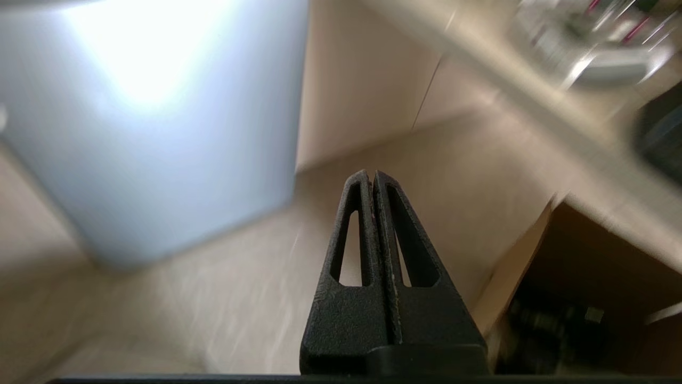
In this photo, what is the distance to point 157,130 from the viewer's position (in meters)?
0.76

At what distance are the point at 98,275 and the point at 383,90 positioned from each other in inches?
44.58

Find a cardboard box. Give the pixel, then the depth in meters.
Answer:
(586, 298), 1.211 meters

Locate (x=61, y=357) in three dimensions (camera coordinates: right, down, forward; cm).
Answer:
(-75.2, 44.1, 91.2)

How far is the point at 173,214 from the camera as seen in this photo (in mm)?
987

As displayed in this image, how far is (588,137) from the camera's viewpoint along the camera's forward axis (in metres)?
0.44

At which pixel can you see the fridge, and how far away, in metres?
(149, 134), 0.759 metres

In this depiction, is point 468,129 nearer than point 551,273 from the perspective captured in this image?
No

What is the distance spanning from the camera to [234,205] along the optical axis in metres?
1.11

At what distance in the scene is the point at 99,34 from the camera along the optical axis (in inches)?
22.65

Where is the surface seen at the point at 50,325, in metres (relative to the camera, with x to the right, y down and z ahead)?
(-0.818, 0.371, 0.956)

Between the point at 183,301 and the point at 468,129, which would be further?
the point at 468,129

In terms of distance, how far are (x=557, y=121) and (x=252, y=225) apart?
1038 mm

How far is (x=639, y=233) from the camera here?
1.61 metres

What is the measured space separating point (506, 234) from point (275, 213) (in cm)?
97.5

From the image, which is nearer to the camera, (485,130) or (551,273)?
(551,273)

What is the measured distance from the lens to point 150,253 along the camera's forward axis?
1.06 meters

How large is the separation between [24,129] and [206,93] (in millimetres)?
329

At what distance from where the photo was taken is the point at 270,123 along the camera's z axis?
95.2 cm
